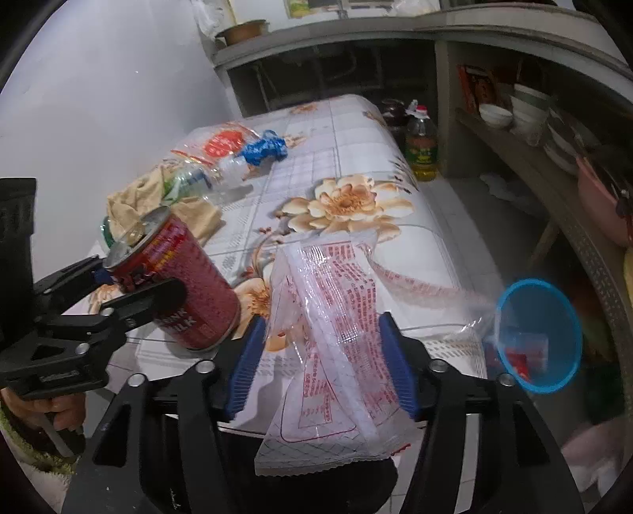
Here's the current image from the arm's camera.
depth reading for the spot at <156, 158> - 553 millimetres.
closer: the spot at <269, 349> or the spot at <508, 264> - The spot at <269, 349>.
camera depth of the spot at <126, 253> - 106 millimetres.
